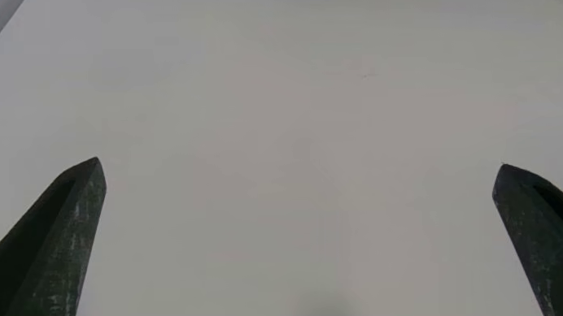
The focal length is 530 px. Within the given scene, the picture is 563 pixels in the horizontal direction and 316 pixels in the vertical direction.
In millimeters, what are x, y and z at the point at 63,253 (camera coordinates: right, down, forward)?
(-39, 17, 90)

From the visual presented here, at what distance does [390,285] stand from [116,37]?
27.8 centimetres

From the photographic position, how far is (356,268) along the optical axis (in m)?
0.210

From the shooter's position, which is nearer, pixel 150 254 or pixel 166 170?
pixel 150 254

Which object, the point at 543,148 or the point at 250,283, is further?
the point at 543,148

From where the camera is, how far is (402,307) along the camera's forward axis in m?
0.195

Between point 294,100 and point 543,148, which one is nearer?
point 543,148

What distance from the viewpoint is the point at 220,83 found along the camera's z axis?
0.324 m

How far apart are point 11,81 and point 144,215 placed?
0.589 feet

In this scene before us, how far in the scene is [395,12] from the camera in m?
0.369

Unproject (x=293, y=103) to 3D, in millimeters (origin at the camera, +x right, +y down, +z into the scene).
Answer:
(6, -30, 300)

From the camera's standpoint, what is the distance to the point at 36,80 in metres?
0.350

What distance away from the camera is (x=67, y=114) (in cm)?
31.4

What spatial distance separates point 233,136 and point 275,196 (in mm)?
52

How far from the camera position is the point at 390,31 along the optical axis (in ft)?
1.150

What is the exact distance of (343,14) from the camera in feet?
1.229

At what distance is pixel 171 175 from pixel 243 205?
0.045 metres

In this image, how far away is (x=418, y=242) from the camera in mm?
218

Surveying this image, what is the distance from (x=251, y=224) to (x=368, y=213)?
0.170 ft

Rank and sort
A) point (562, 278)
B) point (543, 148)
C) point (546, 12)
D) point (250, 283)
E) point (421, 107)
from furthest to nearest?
point (546, 12), point (421, 107), point (543, 148), point (250, 283), point (562, 278)

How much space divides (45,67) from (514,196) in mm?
334

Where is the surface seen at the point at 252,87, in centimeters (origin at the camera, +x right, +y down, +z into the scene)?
(-1.8, -4.2, 31.7)

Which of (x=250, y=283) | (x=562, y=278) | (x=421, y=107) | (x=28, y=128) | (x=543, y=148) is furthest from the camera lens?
(x=28, y=128)
